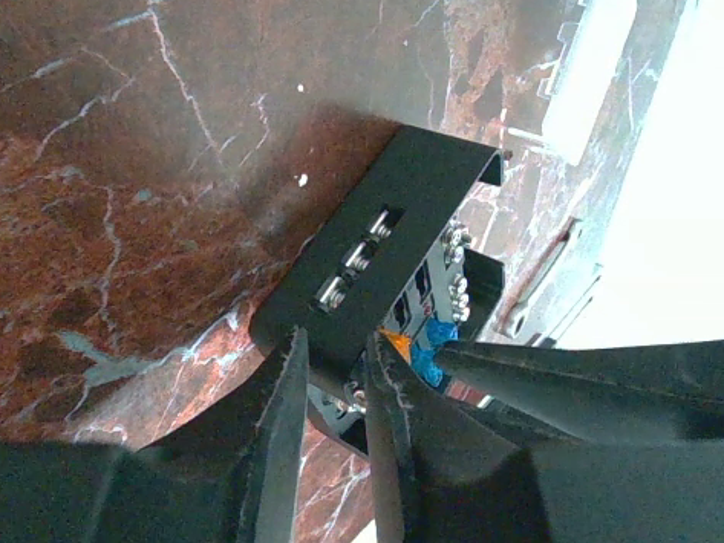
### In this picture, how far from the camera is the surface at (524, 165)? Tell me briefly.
The surface at (524, 165) sits 12.5 inches from the camera.

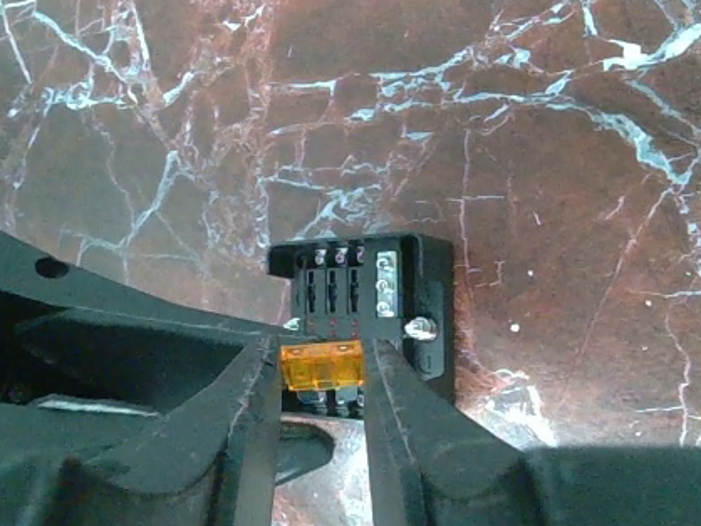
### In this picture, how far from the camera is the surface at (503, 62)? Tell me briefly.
The surface at (503, 62) sits 11.8 inches from the camera.

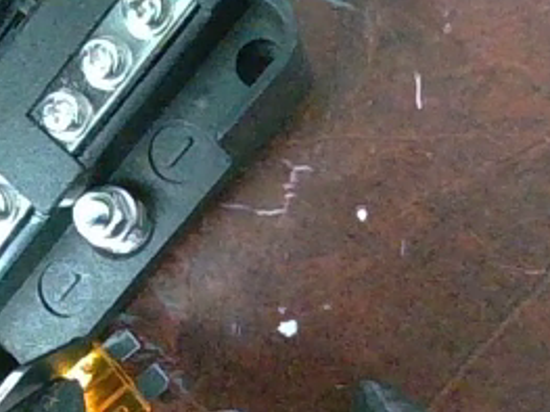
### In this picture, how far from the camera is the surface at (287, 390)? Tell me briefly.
The surface at (287, 390) sits 6.0 inches from the camera.

